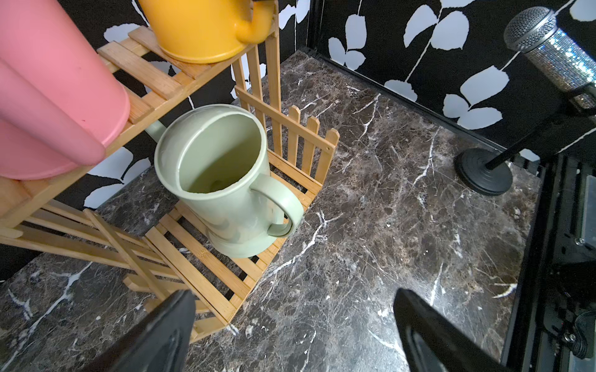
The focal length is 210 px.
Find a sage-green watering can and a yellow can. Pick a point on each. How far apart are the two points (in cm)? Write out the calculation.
Sage-green watering can: pixel (201, 136), depth ≈ 21.2 cm
Yellow can: pixel (203, 31), depth ≈ 17.0 cm
Gap in the image plane ≈ 7.4 cm
Depth gap = 21.2 − 17.0 = 4.2 cm
Total distance = √(gap in the image plane² + depth gap²) = √(7.4² + 4.2²) = 8.5 cm
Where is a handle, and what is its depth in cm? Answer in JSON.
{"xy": [268, 186], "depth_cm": 20.3}
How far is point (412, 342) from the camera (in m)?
0.086
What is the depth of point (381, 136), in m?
0.521
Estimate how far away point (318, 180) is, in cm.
43.0
